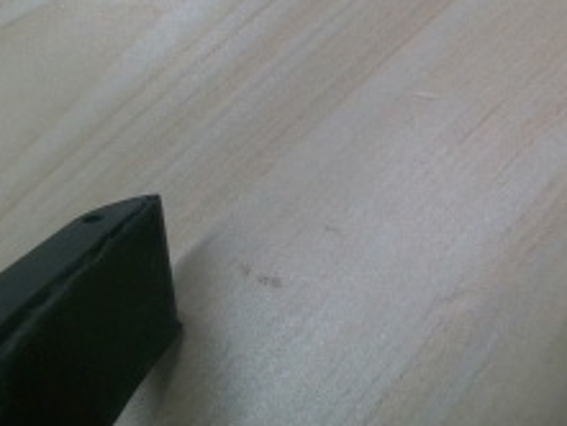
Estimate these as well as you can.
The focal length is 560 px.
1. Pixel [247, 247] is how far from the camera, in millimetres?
106
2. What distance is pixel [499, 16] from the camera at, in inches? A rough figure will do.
5
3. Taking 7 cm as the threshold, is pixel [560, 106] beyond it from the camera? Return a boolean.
True
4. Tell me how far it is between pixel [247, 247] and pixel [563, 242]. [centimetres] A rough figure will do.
6
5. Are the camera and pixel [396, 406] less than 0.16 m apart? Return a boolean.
True
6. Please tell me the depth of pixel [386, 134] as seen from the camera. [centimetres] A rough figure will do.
11
